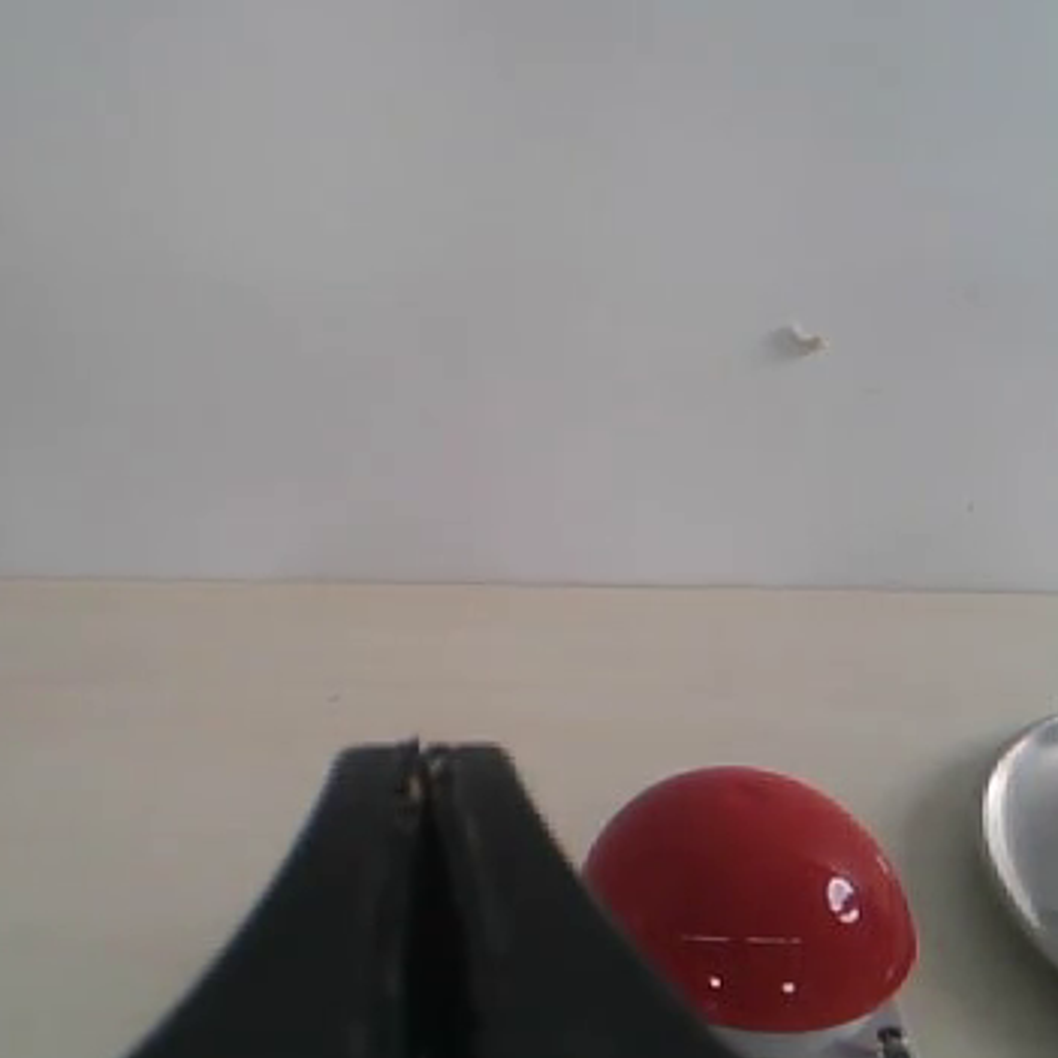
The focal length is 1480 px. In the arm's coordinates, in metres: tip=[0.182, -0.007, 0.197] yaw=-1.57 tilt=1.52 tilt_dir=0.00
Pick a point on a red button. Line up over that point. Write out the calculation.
Red button: pixel (752, 896)
Where the gripper would land: below the image
Offset right in the image: about 0.090 m
Offset up in the image: about 0.221 m
Image right, in the arm's axes = (cos(yaw), sin(yaw)) = (cos(-1.57), sin(-1.57)) = (0.001, -1.000)
Image up, in the arm's axes = (-sin(yaw), cos(yaw)) = (1.000, 0.001)
Move = offset right * image right + offset up * image up = 0.090 * (0.001, -1.000) + 0.221 * (1.000, 0.001) = (0.221, -0.090) m
New position = tip + move = (0.182, -0.007) + (0.221, -0.090) = (0.403, -0.097) m
Distance to move = sqrt(0.221^2 + (-0.090)^2) = 0.239 m
Lined up to begin with (within 0.02 m)? 0.239 >= 0.02, so no
